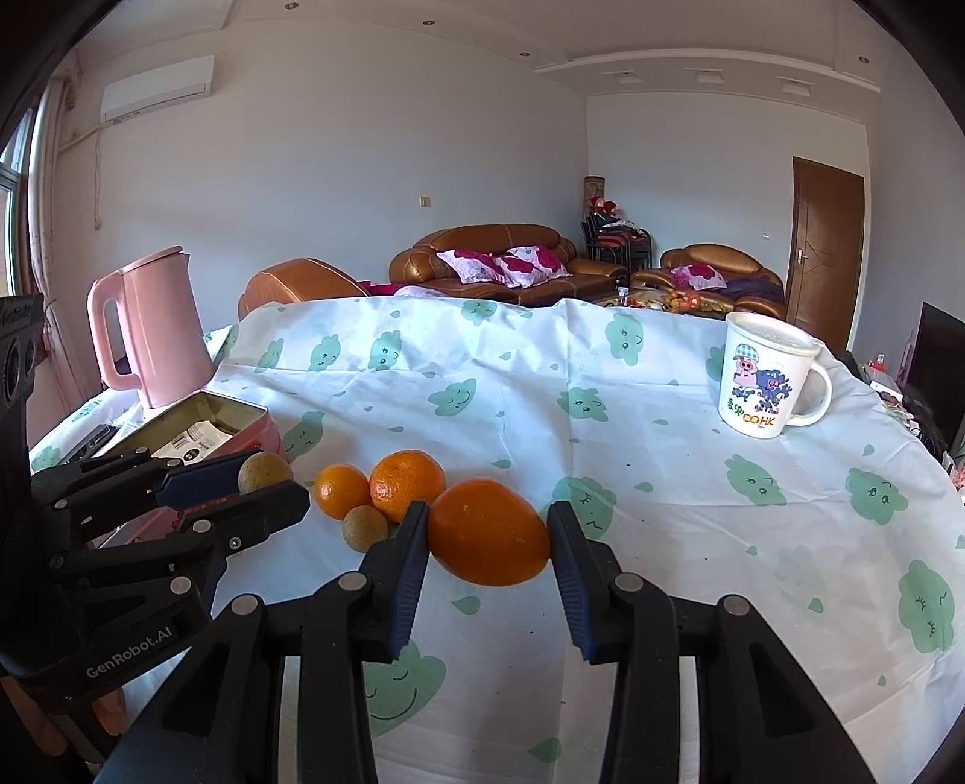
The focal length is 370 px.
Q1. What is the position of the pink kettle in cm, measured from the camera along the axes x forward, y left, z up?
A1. [37.9, 43.8, 8.5]

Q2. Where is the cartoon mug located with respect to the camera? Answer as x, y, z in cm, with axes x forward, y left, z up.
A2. [23.8, -23.3, 4.8]

